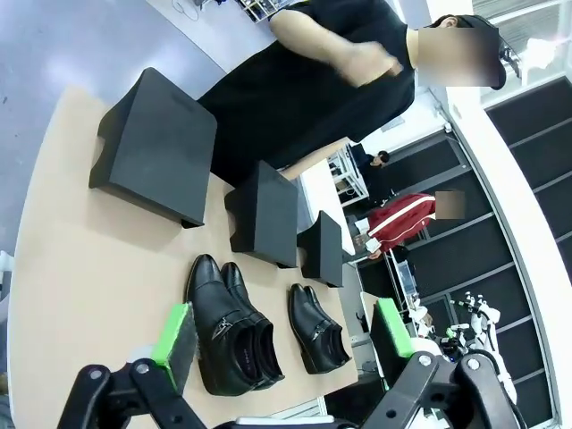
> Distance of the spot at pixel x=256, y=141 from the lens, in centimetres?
86.1 centimetres
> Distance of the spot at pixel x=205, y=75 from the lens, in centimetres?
281.3 centimetres
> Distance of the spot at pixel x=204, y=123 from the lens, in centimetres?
64.2 centimetres
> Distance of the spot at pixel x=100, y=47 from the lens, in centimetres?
161.2 centimetres
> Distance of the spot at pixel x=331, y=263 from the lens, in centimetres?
115.2 centimetres
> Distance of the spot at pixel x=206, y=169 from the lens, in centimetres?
63.3 centimetres
